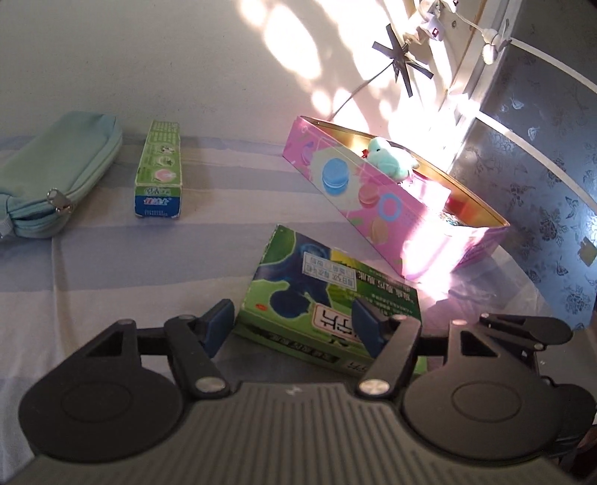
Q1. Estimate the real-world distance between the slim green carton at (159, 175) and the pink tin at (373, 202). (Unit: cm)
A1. 21.3cm

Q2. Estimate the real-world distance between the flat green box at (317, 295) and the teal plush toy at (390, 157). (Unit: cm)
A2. 30.3cm

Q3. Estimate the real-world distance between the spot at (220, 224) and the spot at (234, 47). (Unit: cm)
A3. 29.6cm

